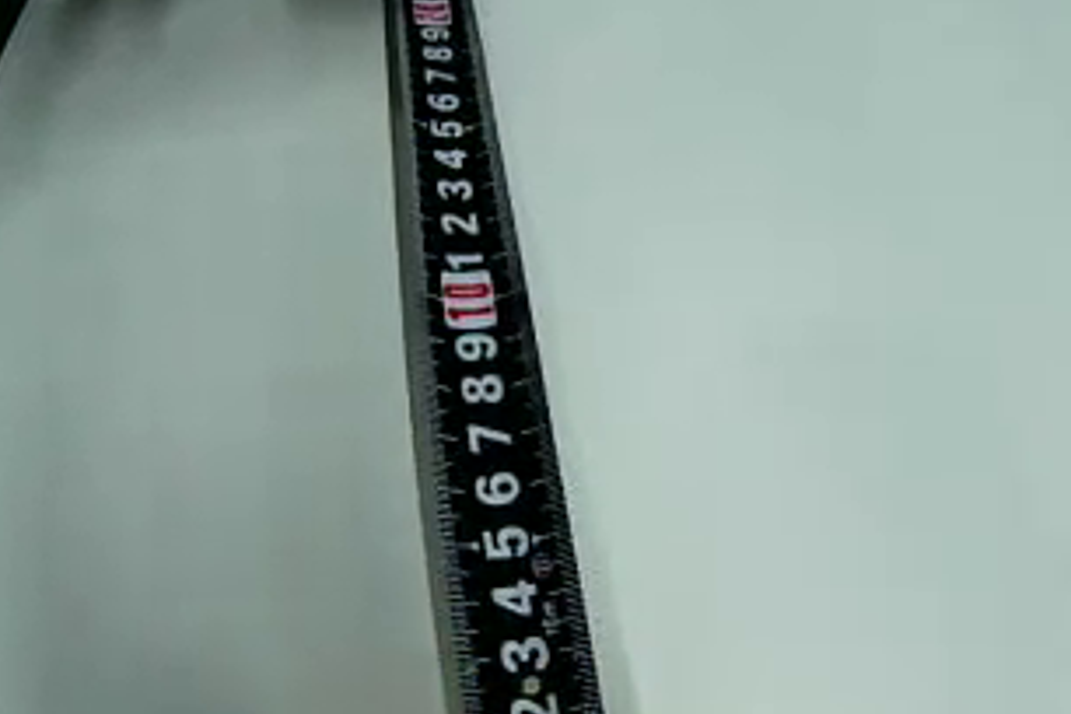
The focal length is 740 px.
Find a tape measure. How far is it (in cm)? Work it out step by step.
Pixel: (498, 533)
Edge pixels: (415, 418), (542, 395)
Apparent span = sqrt((542 - 415)^2 + (418 - 395)^2) = 129 px
Actual span ≈ 2.3 cm
Depth = focal length * actual span / apparent span = 740 * 2.3 / 129 = 13.2 cm
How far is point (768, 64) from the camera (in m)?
0.185
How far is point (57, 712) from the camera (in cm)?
12.6
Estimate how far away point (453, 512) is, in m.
0.122
